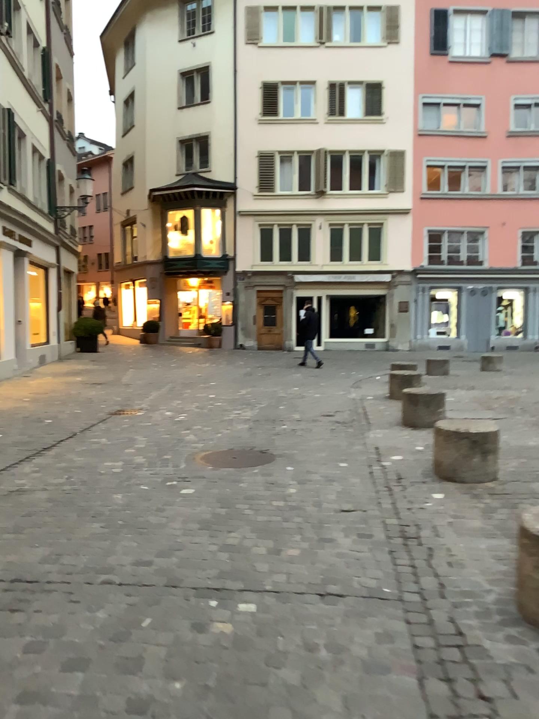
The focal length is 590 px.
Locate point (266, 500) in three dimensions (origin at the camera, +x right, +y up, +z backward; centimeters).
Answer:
(-1, -104, -415)

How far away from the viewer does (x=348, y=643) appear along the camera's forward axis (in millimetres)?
2355

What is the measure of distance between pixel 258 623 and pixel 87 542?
1308mm

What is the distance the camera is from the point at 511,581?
2.86 metres

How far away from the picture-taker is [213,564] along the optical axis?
306cm

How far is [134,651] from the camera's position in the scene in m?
2.26

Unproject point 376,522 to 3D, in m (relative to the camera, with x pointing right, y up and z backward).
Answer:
(0.68, -1.07, -3.71)

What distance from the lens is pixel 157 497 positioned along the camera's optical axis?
4.17 metres

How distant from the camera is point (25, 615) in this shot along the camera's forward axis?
2.53 meters

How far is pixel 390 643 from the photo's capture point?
7.75 ft

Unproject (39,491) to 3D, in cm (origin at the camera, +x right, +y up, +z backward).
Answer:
(-167, -102, -432)

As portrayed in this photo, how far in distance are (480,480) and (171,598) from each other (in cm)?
278

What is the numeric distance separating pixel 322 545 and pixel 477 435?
6.45 feet

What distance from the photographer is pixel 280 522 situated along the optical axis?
3.70 meters

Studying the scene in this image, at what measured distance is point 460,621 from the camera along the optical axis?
99.5 inches
